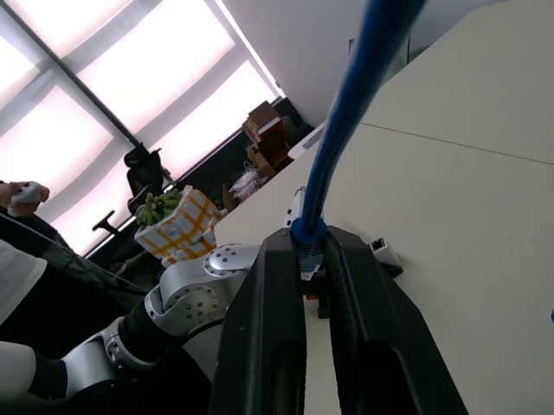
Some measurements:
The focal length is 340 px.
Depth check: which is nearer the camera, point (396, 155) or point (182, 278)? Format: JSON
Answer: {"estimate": "point (182, 278)"}
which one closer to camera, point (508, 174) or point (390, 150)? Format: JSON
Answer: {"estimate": "point (508, 174)"}
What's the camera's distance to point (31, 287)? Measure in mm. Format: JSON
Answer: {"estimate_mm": 854}
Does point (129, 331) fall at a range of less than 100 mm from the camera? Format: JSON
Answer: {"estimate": false}
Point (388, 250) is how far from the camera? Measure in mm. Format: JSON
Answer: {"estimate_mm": 343}
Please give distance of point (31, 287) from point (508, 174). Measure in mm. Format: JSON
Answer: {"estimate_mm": 1013}
